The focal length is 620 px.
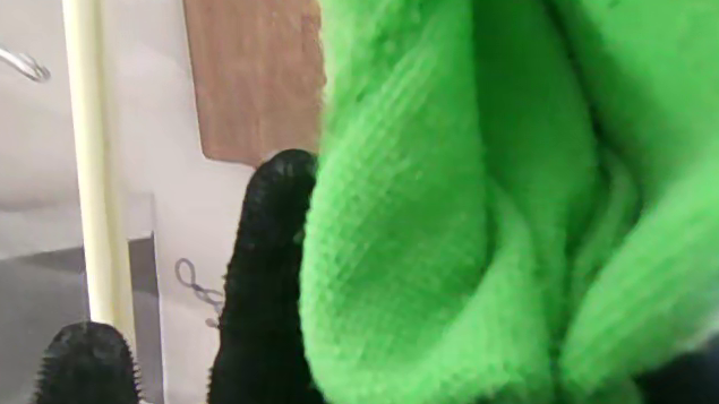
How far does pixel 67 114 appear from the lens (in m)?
0.44

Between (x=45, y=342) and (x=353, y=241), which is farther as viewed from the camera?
(x=45, y=342)

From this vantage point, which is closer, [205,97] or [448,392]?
[448,392]

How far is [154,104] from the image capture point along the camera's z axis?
0.47 m

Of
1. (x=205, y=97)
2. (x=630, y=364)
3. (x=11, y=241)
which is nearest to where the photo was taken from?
(x=630, y=364)

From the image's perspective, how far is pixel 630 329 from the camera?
0.06 meters

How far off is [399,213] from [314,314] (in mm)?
16

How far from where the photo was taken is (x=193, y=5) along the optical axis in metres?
0.49

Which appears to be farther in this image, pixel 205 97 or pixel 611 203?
pixel 205 97

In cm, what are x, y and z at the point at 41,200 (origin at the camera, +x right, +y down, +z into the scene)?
(-21.6, 0.1, 43.4)

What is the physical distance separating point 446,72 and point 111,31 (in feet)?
0.63

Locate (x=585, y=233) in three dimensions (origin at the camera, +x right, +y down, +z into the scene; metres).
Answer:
(0.026, 0.004, 0.069)

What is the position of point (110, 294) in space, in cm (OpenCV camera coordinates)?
(-9.4, 3.6, 23.7)

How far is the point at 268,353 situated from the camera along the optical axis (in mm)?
99

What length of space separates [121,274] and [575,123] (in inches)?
8.20

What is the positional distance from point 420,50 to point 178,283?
18.08 inches

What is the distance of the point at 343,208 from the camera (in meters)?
0.07

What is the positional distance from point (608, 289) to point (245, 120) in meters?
0.48

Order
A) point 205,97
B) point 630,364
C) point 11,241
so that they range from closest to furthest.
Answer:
point 630,364, point 11,241, point 205,97

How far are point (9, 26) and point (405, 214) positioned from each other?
434mm

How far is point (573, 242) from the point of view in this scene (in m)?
0.07

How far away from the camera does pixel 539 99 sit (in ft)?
0.23

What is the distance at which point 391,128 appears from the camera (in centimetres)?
6.7
